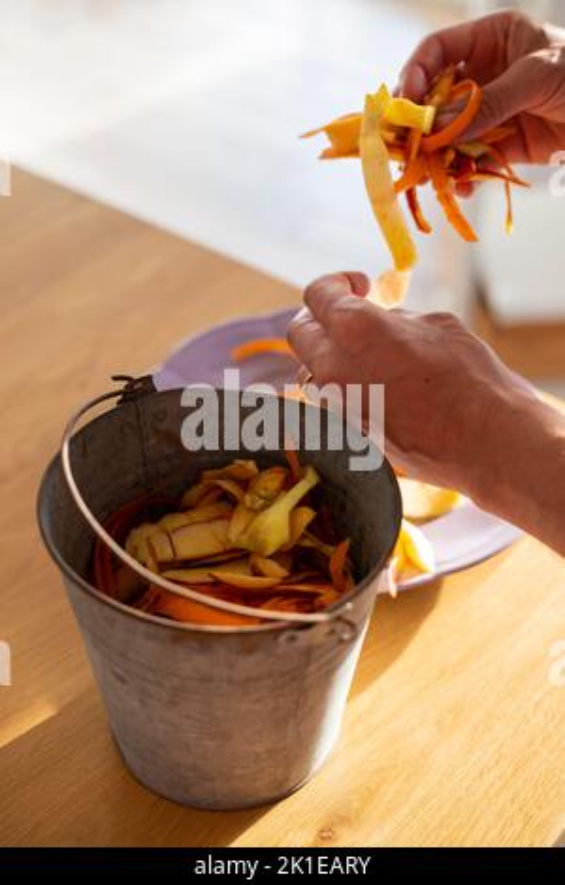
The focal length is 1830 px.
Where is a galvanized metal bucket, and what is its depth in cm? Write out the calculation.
Pixel: (204, 671)
Edges: (129, 392), (275, 795)
Size in pixels = sqrt((275 - 129)^2 + (795 - 392)^2) = 429 px
Actual size: about 21.0 cm
Depth = focal length * actual size / size in pixels = 1830 * 21.0 / 429 = 89.6 cm
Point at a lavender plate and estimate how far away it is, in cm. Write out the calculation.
Pixel: (277, 371)
Edges: (194, 337), (488, 556)
Size in pixels = sqrt((488 - 194)^2 + (556 - 337)^2) = 367 px
Actual size: about 24.2 cm
Depth = focal length * actual size / size in pixels = 1830 * 24.2 / 367 = 120.7 cm
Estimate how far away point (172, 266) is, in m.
1.369
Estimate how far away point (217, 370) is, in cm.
121.7
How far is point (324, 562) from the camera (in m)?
0.967
